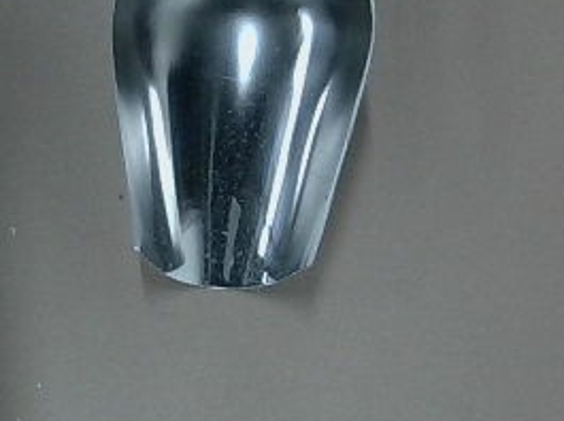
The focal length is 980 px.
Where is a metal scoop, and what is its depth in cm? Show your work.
Location: (243, 120)
Edges: (113, 12), (373, 12)
Apparent size = 373 − 113 = 260 px
Physical size ≈ 9.4 cm
Distance = focal length × physical size / apparent size = 980 × 9.4 / 260 = 35.4 cm
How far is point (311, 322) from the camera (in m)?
0.392
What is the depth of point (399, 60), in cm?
39.4
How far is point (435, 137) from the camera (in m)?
0.392
